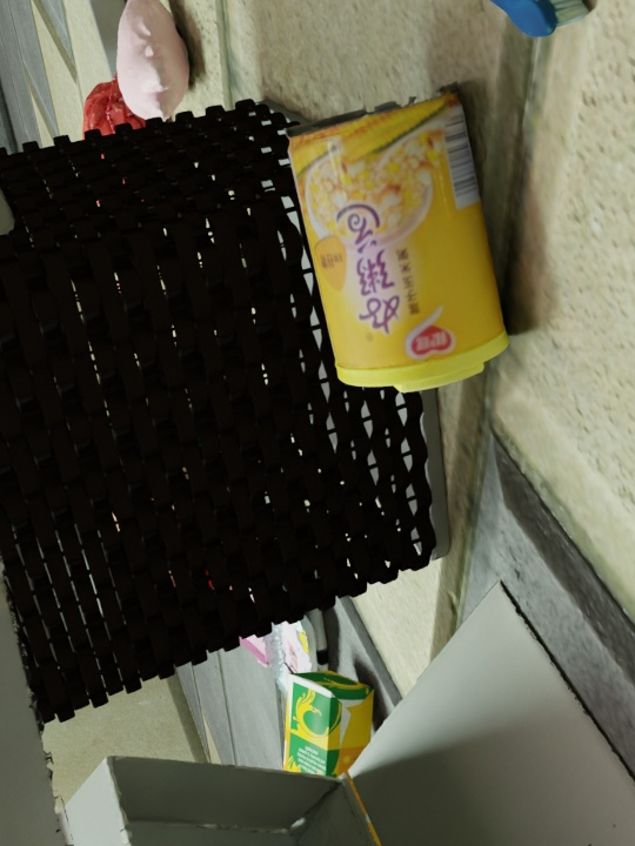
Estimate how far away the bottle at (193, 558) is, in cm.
109.6
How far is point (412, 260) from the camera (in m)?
0.381
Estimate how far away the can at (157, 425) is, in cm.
104.0
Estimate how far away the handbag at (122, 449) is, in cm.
116.2
